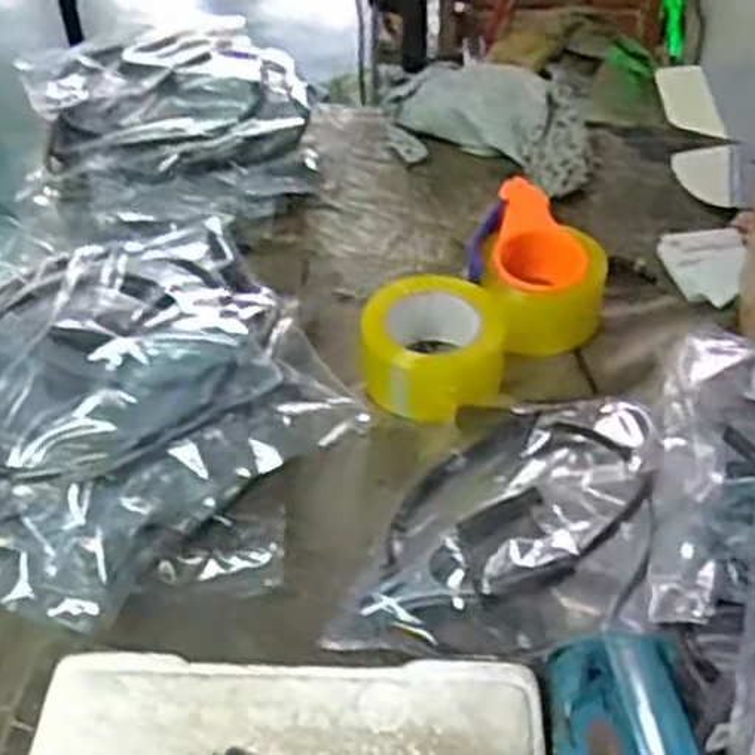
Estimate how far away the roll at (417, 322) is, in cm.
84.2
